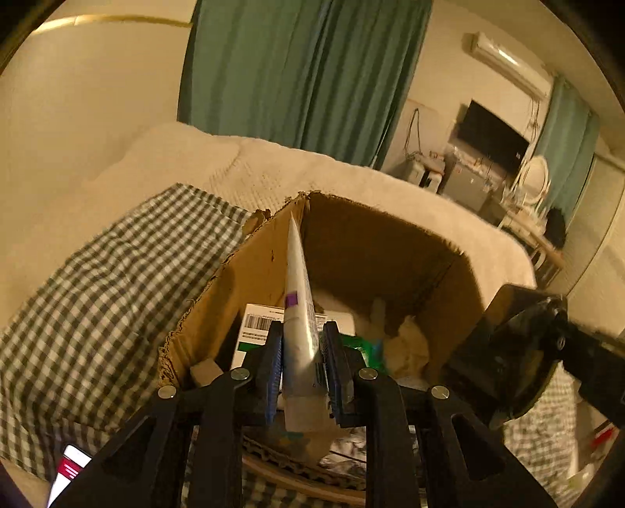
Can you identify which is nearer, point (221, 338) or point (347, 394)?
point (347, 394)

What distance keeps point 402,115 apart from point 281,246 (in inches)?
85.31

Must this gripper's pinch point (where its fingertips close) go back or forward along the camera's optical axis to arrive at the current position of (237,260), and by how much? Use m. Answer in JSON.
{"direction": "forward", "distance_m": 0.045}

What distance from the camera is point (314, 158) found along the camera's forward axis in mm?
612

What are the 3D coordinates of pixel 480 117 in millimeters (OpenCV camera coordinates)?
(1547, -1318, 1356)

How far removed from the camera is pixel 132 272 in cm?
25.9

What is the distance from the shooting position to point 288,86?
61.37 inches

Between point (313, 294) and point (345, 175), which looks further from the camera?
point (345, 175)

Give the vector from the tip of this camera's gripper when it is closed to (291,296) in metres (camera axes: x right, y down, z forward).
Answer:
(-0.006, -0.021, -0.012)

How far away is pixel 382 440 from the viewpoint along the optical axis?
4.5cm

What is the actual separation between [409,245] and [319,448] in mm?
241

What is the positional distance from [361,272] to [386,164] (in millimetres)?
2082

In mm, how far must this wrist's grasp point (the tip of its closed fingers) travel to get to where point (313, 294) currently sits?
213

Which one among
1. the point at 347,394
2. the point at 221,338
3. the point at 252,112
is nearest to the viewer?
the point at 347,394

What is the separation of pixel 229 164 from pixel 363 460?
0.587 metres

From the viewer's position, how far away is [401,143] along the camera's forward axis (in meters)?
1.852

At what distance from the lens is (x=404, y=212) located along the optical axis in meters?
0.481

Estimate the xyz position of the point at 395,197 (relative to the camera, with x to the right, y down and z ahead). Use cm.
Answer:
(21.7, -16.5, 52.1)

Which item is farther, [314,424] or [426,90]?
[426,90]

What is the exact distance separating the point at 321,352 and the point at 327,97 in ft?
7.907

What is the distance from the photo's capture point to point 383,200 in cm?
50.4

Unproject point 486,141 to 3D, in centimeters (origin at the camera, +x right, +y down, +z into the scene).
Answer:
(163.3, -113.2, 146.3)

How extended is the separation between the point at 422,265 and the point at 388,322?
3.79 inches

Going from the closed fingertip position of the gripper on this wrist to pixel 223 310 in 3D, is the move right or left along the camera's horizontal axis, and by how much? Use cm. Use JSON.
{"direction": "left", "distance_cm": 5.9}

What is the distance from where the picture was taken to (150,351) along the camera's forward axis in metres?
0.225

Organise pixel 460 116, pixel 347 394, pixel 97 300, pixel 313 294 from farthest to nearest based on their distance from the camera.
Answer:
pixel 460 116
pixel 313 294
pixel 97 300
pixel 347 394

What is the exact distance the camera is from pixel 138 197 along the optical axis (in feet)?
1.180
